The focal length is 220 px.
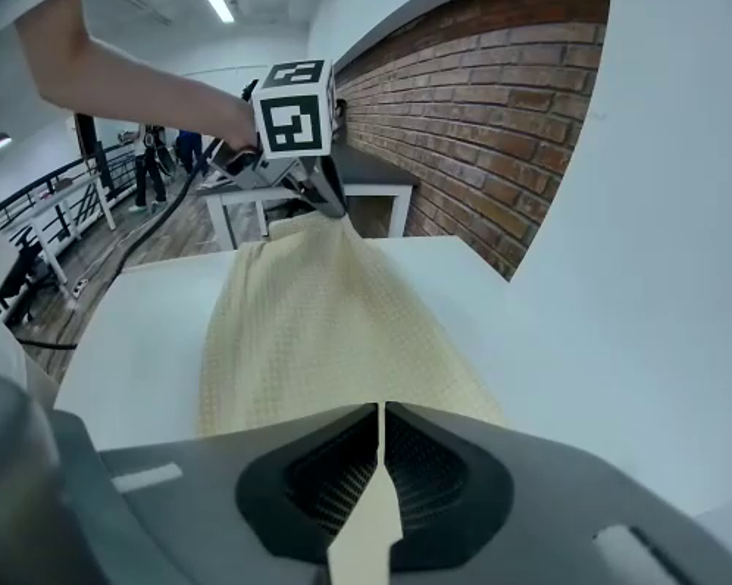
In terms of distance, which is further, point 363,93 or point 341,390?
point 363,93

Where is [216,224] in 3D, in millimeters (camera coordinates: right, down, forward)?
(-534, -243, 702)

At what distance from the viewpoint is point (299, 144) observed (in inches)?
7.19

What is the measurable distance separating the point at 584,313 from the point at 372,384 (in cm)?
26.0

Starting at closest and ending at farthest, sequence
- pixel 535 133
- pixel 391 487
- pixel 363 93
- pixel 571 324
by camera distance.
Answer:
1. pixel 391 487
2. pixel 571 324
3. pixel 535 133
4. pixel 363 93

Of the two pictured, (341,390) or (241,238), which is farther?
(241,238)

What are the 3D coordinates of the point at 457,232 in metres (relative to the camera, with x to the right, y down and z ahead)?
(0.297, -0.196, 0.672)

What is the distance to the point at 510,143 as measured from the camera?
1.373ft

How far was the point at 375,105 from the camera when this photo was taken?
3.544 feet

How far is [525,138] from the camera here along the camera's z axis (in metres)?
0.378

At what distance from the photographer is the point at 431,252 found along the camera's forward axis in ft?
1.174

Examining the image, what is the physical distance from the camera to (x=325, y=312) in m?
0.234

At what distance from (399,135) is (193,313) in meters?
1.082

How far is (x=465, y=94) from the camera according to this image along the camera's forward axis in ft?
1.645

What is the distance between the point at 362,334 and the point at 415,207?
2.667ft

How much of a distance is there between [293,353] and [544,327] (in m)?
0.311

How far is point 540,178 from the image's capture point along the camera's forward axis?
37.4cm

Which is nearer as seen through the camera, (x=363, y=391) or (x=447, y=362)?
(x=363, y=391)

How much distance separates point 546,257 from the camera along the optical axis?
0.790ft

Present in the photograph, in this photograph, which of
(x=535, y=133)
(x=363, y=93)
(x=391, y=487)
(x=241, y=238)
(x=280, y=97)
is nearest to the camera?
(x=391, y=487)

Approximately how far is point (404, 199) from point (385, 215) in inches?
12.45

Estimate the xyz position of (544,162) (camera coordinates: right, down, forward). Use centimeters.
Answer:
(38.1, -28.6, 35.3)

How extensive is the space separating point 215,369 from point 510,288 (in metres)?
0.387
